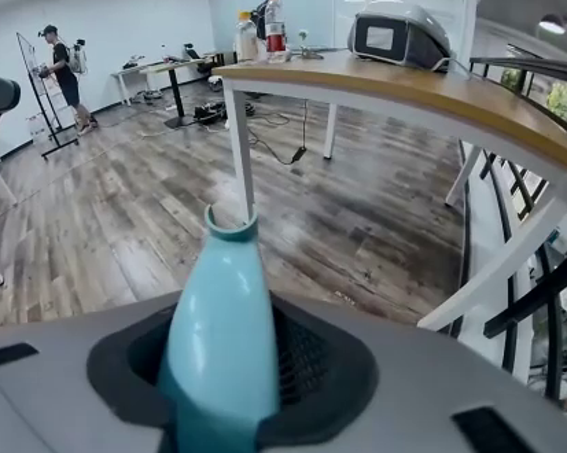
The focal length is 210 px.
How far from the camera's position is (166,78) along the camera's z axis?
149.39 inches

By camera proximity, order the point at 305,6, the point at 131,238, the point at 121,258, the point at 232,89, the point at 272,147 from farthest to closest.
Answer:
the point at 305,6, the point at 272,147, the point at 131,238, the point at 121,258, the point at 232,89

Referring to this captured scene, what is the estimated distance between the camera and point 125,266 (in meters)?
0.871

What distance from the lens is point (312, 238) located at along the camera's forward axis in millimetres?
1087

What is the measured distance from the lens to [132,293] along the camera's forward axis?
79.1 centimetres

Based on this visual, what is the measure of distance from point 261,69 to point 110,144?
252.4 cm

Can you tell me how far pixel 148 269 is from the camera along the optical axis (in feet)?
2.896

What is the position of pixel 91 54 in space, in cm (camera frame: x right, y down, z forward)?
(-379.3, -342.5, 215.1)

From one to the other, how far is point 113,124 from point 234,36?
11.539 ft

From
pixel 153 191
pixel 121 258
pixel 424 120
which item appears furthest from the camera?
pixel 153 191

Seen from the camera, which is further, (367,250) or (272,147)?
(272,147)

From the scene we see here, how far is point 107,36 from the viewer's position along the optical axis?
2.171 m

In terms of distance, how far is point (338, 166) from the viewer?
155.3 cm

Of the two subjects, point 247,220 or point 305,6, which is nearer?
point 247,220

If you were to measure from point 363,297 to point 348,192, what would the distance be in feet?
2.270

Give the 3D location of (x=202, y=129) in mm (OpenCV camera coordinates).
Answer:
(-902, -1096, 2065)

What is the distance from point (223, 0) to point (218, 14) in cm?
36.8

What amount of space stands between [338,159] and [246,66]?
4.095 ft

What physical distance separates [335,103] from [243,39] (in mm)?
371

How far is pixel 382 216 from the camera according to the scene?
1215 millimetres

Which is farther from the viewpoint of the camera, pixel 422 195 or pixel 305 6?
pixel 305 6

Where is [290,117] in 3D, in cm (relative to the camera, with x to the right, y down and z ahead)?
(12.1, -130.3, 230.9)

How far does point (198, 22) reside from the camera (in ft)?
11.075
